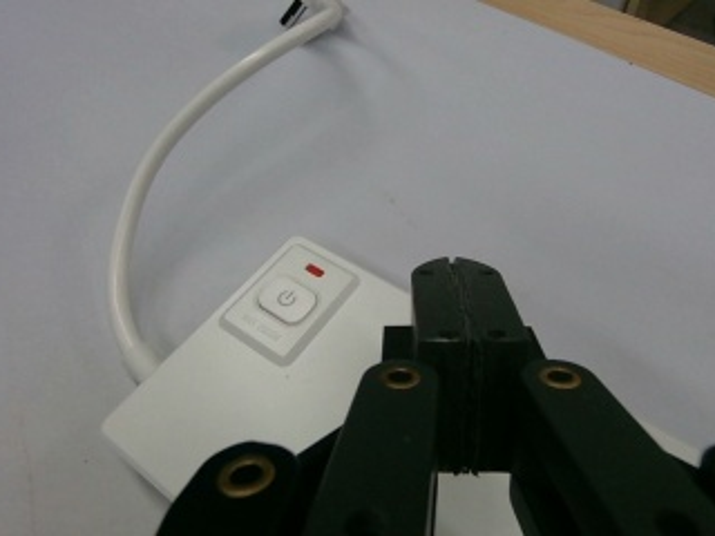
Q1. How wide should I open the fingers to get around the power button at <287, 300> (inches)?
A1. 0.5 in

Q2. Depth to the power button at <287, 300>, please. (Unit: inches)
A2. 6.0 in

